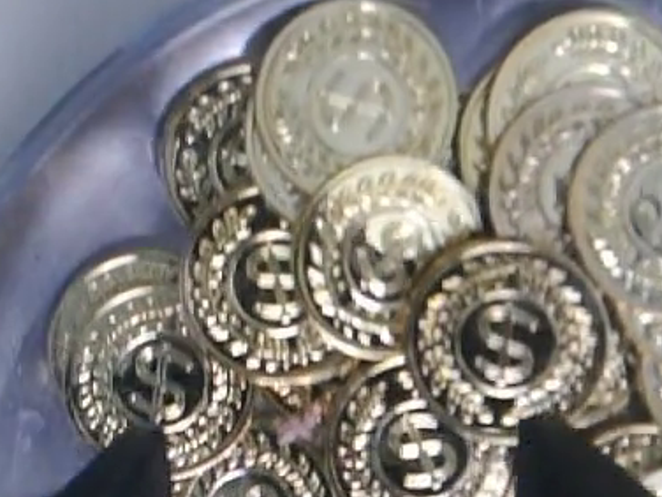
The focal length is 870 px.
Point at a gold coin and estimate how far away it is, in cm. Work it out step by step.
Pixel: (393, 208)
Opposite edges: (319, 326), (430, 162)
Apparent span = √((430 − 319)² + (326 − 162)²) = 198 px
True span ≈ 3.4 cm
Depth = focal length × true span ÷ apparent span = 870 × 3.4 ÷ 198 = 14.9 cm
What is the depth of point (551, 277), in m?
0.146
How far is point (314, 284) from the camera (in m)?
0.149
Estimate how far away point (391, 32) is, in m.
0.147
